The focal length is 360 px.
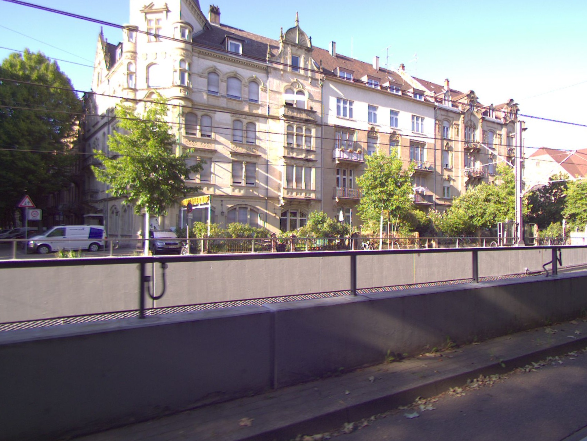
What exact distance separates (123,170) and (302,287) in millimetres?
10172

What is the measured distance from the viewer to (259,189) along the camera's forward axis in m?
32.2

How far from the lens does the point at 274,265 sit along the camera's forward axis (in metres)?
11.8

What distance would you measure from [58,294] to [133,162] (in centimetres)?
1022

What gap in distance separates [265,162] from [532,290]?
28.6 metres

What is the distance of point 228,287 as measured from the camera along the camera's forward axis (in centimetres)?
1106

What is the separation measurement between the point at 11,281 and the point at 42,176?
31.4 meters

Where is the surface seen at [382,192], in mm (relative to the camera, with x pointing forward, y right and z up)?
(25119, 6276, 1872)

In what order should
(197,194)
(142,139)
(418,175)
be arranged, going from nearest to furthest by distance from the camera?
(142,139), (197,194), (418,175)

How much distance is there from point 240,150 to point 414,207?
1863 cm

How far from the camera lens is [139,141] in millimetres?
18460

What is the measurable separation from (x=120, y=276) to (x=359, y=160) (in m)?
30.0

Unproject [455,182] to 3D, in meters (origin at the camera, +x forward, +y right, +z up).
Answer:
(44.79, 20.51, 4.58)

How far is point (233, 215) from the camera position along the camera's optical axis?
31326 mm

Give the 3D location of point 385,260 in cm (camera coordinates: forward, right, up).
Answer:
(1410, 362, -152)

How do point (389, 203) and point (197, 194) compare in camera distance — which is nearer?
point (389, 203)

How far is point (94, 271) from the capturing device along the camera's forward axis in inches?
372

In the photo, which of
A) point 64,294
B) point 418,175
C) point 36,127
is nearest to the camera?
point 64,294

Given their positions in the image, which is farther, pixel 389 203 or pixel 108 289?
pixel 389 203

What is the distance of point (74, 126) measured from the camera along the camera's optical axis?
40156 millimetres

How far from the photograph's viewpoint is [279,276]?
1191 centimetres

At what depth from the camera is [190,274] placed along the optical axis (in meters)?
10.5

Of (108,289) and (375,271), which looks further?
(375,271)
